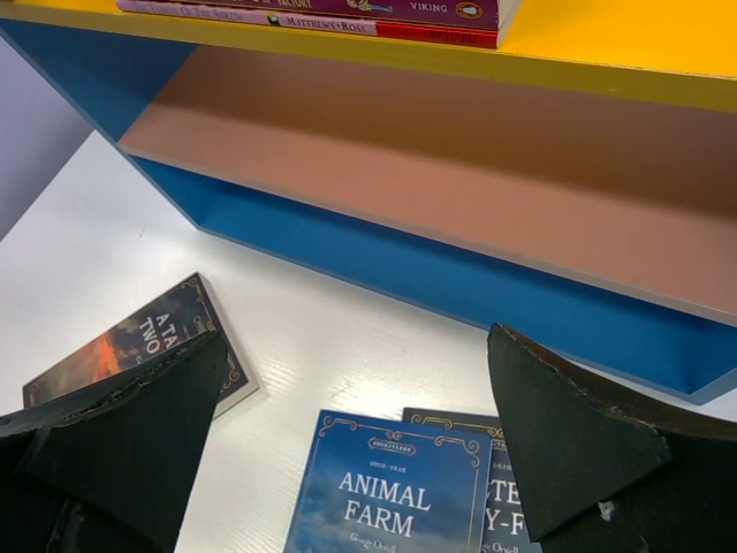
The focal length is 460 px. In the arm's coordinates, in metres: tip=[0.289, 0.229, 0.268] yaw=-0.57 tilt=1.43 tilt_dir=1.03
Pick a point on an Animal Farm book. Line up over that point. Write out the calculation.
Animal Farm book: pixel (392, 497)
Going straight down, the gripper lands at: (436, 458)
Offset right in the image: about -0.034 m
Offset up in the image: about -0.024 m
Image right, in the arm's axes = (cos(yaw), sin(yaw)) = (cos(-0.57), sin(-0.57)) = (0.842, -0.540)
Image up, in the arm's axes = (-sin(yaw), cos(yaw)) = (0.540, 0.842)
Move = offset right * image right + offset up * image up = -0.034 * (0.842, -0.540) + (-0.024) * (0.540, 0.842) = (-0.042, -0.002) m
Goal = tip + move = (0.289, 0.229) + (-0.042, -0.002) = (0.247, 0.227) m
Distance to move = sqrt((-0.042)^2 + (-0.002)^2) = 0.042 m
Lined up to begin with (within 0.02 m)? 0.042 >= 0.02, so no
